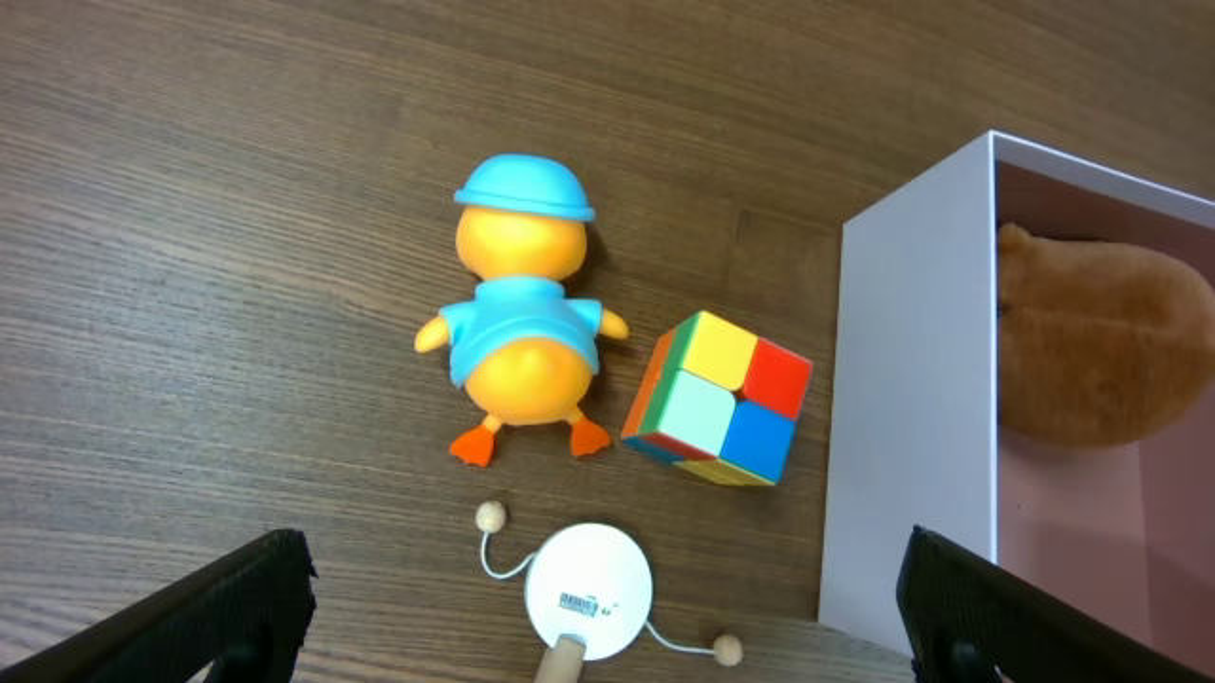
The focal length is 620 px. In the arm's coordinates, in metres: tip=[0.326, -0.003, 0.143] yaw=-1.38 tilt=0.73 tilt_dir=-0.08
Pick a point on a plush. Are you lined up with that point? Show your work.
Plush: pixel (1107, 306)
Spot straight below the gripper: (512, 518)
Error right in the image ~ 0.235 m
Error up in the image ~ 0.086 m
Image right, in the arm's axes = (cos(yaw), sin(yaw)) = (cos(-1.38), sin(-1.38)) = (0.190, -0.982)
Image up, in the arm's axes = (-sin(yaw), cos(yaw)) = (0.982, 0.190)
Move = error right * image right + error up * image up = 0.235 * (0.190, -0.982) + 0.086 * (0.982, 0.190) = (0.129, -0.214) m
Target = tip + move = (0.326, -0.003) + (0.129, -0.214) = (0.455, -0.217) m
Length of the move = sqrt(0.129**2 + (-0.214)**2) = 0.250 m
Lined up (within 0.02 m)? 0.250 >= 0.02, so no
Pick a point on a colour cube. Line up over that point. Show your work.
Colour cube: pixel (710, 424)
Spot straight below the gripper: (512, 518)
Error right in the image ~ 0.064 m
Error up in the image ~ 0.035 m
Image right, in the arm's axes = (cos(yaw), sin(yaw)) = (cos(-1.38), sin(-1.38)) = (0.190, -0.982)
Image up, in the arm's axes = (-sin(yaw), cos(yaw)) = (0.982, 0.190)
Move = error right * image right + error up * image up = 0.064 * (0.190, -0.982) + 0.035 * (0.982, 0.190) = (0.047, -0.056) m
Target = tip + move = (0.326, -0.003) + (0.047, -0.056) = (0.373, -0.059) m
Length of the move = sqrt(0.047**2 + (-0.056)**2) = 0.073 m
Lined up to begin with (within 0.02 m)? 0.073 >= 0.02, so no
